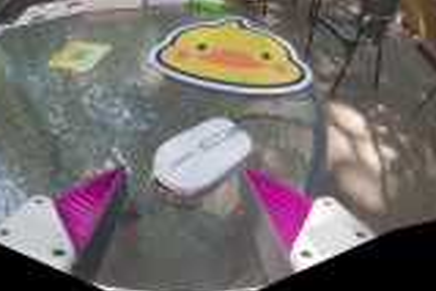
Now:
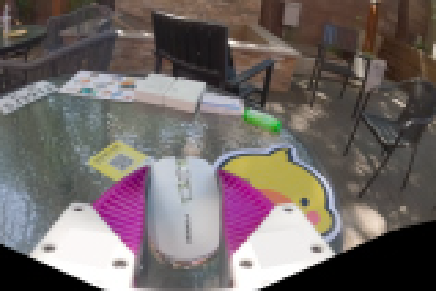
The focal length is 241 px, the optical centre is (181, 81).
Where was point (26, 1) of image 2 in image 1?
out of view
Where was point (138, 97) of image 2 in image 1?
[86, 7]
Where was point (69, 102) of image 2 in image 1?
[23, 32]
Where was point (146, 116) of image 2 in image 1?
[96, 20]
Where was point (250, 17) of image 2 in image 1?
out of view
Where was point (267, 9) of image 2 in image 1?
out of view
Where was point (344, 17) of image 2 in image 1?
out of view
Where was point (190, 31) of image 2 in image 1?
out of view
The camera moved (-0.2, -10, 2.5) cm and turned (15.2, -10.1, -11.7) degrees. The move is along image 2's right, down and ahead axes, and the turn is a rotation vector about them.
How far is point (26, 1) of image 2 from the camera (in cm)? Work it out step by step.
In image 1: out of view, so can't triangulate
Depth ≈ 365.4 cm
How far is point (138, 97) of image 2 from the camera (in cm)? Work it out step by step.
In image 1: (86, 7)
Lens distortion: too large to triangulate
Depth ≈ 57.6 cm
